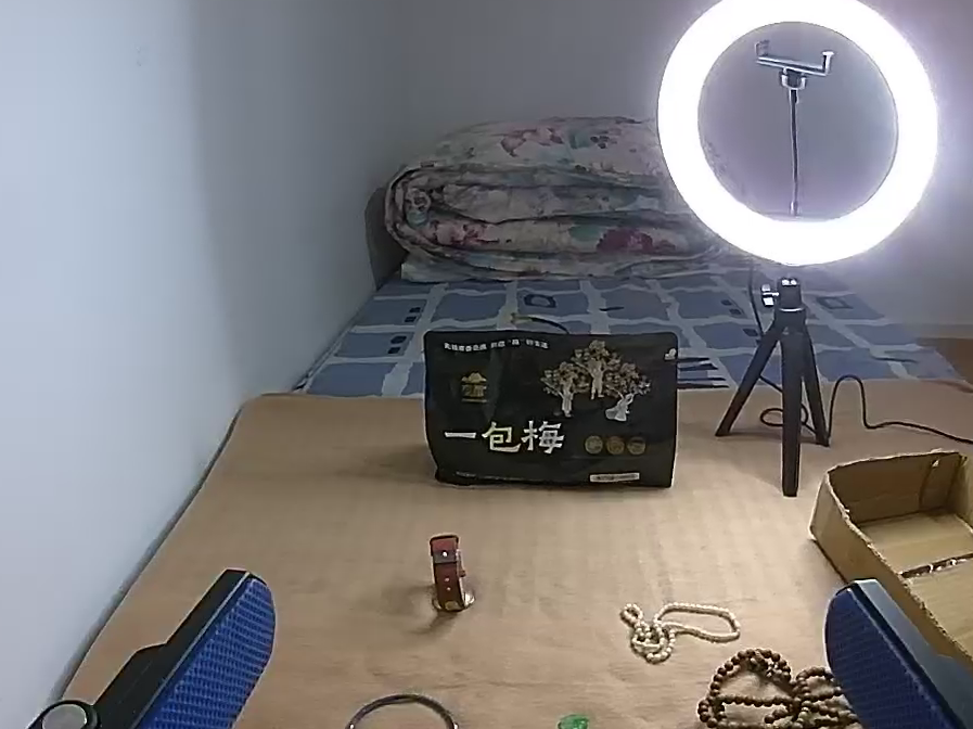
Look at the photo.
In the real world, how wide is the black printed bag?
about 14.4 centimeters
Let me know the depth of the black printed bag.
about 62.5 centimeters
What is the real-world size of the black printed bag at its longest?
about 23.5 centimeters
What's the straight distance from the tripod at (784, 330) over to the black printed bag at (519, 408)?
about 26.9 centimeters
